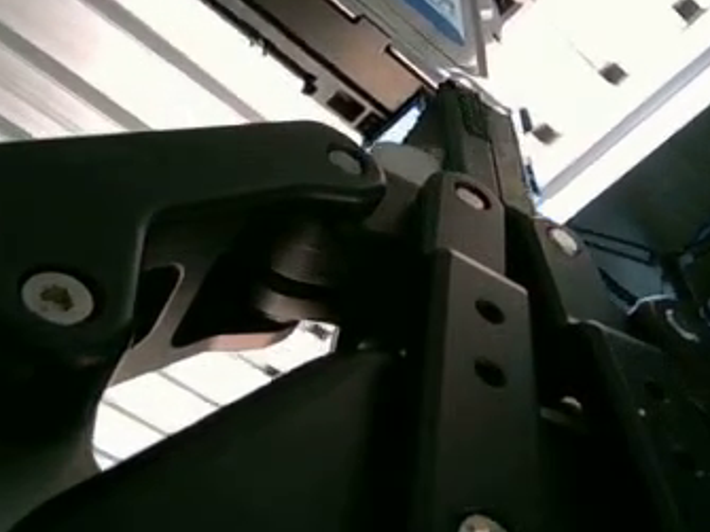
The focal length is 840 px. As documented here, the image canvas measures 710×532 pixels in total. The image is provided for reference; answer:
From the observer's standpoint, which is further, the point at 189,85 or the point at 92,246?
the point at 189,85

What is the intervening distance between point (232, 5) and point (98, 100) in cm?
20.7

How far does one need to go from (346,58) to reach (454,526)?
0.134 metres

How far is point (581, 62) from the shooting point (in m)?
0.343

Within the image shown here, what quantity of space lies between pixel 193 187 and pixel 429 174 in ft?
0.132

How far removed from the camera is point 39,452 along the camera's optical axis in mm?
75

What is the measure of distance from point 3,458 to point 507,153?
0.315ft

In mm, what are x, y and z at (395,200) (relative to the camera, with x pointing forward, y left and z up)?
(120, -6, 10)

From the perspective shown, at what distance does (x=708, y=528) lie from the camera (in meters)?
0.075

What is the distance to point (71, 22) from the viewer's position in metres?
0.342

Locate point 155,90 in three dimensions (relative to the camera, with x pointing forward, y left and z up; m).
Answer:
(0.360, 0.085, 0.076)

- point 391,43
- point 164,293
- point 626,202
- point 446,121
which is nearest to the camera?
point 164,293

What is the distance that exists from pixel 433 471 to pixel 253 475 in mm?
15

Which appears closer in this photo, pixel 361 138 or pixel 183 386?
pixel 361 138

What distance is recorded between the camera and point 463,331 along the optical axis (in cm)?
8.7

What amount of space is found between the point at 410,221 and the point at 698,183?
1.271 meters

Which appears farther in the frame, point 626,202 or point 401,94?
point 626,202

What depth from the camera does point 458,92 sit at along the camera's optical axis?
156 millimetres

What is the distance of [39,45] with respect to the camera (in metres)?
0.350

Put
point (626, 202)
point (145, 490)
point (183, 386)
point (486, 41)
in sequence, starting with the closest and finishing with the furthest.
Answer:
point (145, 490) < point (486, 41) < point (183, 386) < point (626, 202)

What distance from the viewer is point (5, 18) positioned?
0.342 metres

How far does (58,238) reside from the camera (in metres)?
0.080

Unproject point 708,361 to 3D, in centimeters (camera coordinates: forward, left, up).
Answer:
(10.9, -4.6, -1.2)
